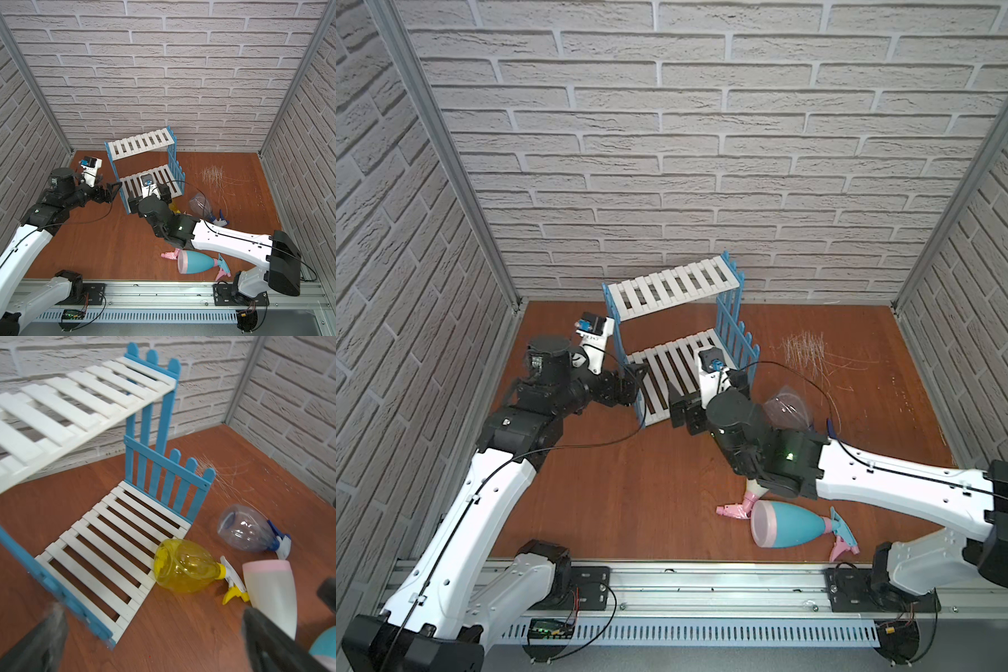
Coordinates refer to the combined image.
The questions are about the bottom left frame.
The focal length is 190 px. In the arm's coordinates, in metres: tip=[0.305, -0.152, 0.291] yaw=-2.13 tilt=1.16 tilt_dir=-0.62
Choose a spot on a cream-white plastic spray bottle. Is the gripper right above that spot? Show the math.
Cream-white plastic spray bottle: pixel (271, 591)
Where the gripper would land: (135, 656)
Error right in the picture ≈ 0.242 m
Error up in the picture ≈ 0.088 m
Picture right, in the arm's axes = (cos(yaw), sin(yaw)) = (cos(-2.13), sin(-2.13)) = (-0.531, -0.848)
Picture up, in the arm's axes = (-sin(yaw), cos(yaw)) = (0.848, -0.531)
Move = error right * picture right + error up * picture up = 0.242 * (-0.531, -0.848) + 0.088 * (0.848, -0.531) = (-0.054, -0.252) m
Goal = tip + move = (0.305, -0.152) + (-0.054, -0.252) = (0.251, -0.404) m
Length of the move = sqrt((-0.054)^2 + (-0.252)^2) = 0.258 m
Lined up (within 0.02 m)? 0.258 >= 0.02, so no
